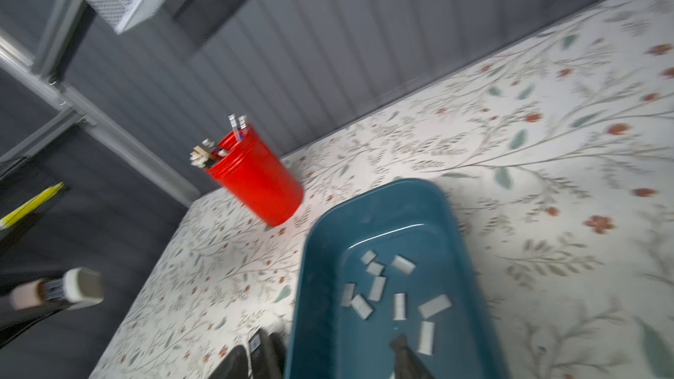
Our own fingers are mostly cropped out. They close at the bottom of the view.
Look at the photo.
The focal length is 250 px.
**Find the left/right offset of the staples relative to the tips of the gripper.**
Right 4.3 in

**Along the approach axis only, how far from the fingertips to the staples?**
Roughly 4.4 in

